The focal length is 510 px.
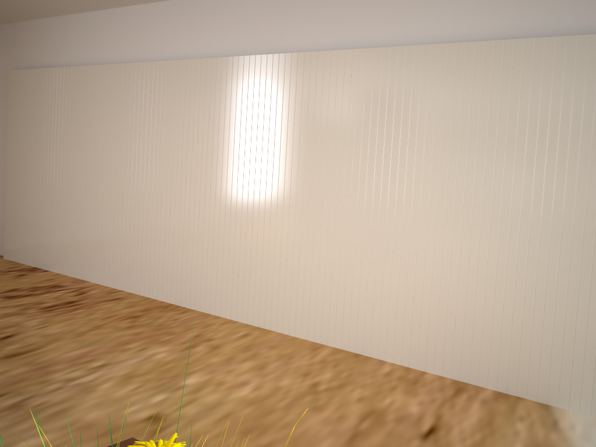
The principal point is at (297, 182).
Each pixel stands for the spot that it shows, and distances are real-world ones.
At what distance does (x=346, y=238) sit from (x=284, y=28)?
60.5 inches

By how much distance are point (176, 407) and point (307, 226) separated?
143 centimetres

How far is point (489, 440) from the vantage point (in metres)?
2.35

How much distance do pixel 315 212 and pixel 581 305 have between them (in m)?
1.62

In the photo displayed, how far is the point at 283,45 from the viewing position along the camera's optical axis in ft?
12.0

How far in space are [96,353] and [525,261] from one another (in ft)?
8.27

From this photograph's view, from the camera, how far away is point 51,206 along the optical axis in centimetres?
493

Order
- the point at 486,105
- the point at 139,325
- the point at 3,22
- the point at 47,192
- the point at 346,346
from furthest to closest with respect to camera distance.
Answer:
the point at 3,22 > the point at 47,192 > the point at 139,325 > the point at 346,346 > the point at 486,105

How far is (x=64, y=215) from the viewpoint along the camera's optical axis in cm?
483

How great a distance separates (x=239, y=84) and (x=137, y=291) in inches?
77.5

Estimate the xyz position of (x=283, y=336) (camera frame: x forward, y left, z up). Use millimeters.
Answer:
(3550, 102, -1061)

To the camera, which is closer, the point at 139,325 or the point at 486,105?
the point at 486,105

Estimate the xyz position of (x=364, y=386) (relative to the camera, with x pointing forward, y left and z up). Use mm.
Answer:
(2841, -368, -1126)

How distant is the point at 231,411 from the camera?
8.13ft

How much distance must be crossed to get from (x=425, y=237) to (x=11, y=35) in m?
4.76

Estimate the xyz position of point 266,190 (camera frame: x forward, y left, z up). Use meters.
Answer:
(3.65, 0.23, -0.06)

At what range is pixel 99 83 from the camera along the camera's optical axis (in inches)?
179

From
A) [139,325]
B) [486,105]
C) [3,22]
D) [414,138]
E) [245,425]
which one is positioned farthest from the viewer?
[3,22]

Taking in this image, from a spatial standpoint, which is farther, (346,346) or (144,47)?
(144,47)

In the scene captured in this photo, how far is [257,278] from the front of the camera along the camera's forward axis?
12.2ft

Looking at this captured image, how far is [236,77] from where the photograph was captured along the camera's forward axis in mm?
3773

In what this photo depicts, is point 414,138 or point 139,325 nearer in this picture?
point 414,138

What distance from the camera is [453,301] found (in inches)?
118
